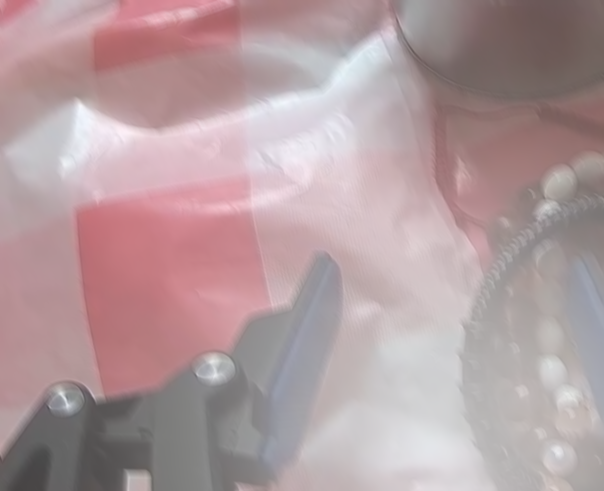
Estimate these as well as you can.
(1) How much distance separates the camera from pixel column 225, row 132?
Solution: about 16.3 cm
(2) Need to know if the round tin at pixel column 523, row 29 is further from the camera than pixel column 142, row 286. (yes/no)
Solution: no
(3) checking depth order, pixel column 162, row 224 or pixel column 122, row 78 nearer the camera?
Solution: pixel column 162, row 224
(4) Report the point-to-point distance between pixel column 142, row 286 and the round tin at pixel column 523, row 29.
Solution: about 12.3 cm
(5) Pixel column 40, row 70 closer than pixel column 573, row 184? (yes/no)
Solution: no
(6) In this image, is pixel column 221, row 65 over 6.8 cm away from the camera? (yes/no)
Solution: yes
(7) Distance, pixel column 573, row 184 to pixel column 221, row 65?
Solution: about 11.8 cm
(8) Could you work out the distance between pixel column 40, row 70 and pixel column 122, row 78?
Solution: about 3.9 cm
